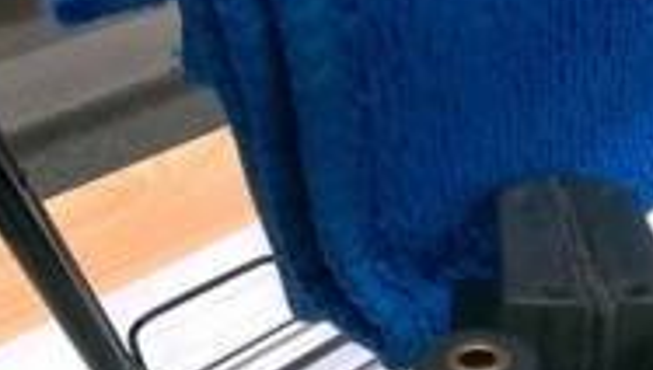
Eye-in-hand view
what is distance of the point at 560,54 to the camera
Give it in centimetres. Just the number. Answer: 11.6
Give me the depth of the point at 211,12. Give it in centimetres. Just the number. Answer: 9.5
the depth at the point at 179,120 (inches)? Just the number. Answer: 55.7
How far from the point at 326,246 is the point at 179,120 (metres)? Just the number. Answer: 1.329
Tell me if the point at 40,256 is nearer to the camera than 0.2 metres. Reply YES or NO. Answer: YES
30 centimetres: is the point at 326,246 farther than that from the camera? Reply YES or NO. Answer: NO
